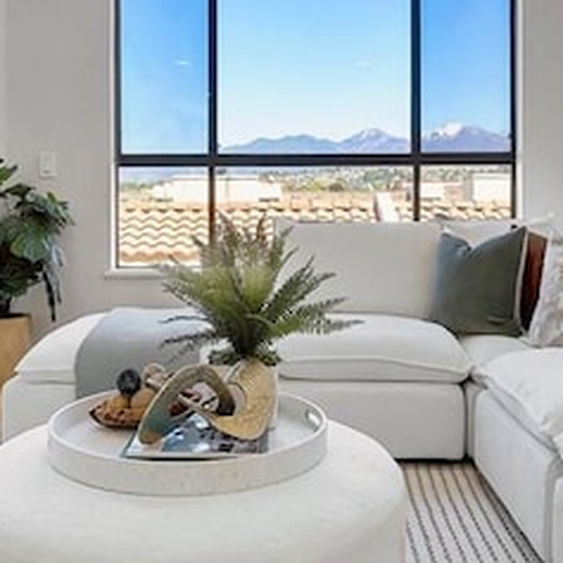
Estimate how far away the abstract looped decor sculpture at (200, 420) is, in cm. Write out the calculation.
Edges: (141, 418), (276, 406)
True span ~ 30.0 cm
Span in pixels = sqrt((276 - 141)**2 + (418 - 406)**2) = 136 px
Focal length ~ 730 px
Distance = focal length * true span / span in pixels = 730 * 30.0 / 136 = 161.0 cm
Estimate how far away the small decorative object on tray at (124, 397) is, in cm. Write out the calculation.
Edges: (151, 364), (111, 429)
True span ~ 18.4 cm
Span in pixels = sqrt((151 - 111)**2 + (429 - 364)**2) = 76 px
Distance = focal length * true span / span in pixels = 730 * 18.4 / 76 = 176.7 cm
